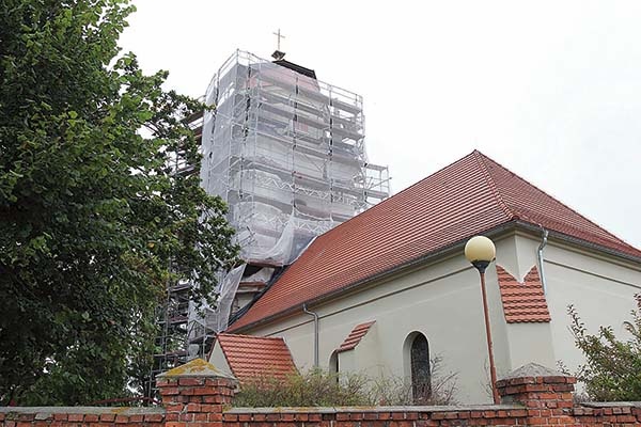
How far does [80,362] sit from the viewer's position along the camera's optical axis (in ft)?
33.7

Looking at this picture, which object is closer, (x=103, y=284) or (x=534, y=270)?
(x=103, y=284)

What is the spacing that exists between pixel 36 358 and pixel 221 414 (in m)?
5.53

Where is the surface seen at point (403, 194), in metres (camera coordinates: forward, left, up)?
(19.95, -2.51, 0.57)

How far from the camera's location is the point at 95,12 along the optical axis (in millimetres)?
8602

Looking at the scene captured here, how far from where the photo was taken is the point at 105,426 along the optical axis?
18.0 feet

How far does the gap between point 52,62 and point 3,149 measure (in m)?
1.21

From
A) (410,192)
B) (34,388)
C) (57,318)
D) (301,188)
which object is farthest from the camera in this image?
(301,188)

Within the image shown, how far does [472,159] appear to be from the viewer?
705 inches

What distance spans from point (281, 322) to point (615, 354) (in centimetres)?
1134

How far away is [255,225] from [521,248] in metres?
13.0

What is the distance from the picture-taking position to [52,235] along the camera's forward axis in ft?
25.9

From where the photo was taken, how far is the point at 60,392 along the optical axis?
15.6 metres

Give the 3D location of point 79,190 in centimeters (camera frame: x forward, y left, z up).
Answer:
(803, 294, 28)

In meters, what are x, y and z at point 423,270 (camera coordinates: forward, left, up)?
(14.62, -2.29, -1.27)

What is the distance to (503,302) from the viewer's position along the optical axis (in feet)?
40.4

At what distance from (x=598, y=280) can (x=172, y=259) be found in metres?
9.44

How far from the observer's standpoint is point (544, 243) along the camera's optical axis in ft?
42.4

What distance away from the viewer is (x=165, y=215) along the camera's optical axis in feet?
41.1

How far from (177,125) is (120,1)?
725cm

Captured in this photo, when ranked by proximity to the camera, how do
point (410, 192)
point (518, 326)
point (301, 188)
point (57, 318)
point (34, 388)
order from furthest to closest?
point (301, 188), point (410, 192), point (34, 388), point (518, 326), point (57, 318)

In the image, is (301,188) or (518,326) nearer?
(518,326)

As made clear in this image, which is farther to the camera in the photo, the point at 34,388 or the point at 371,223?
the point at 371,223
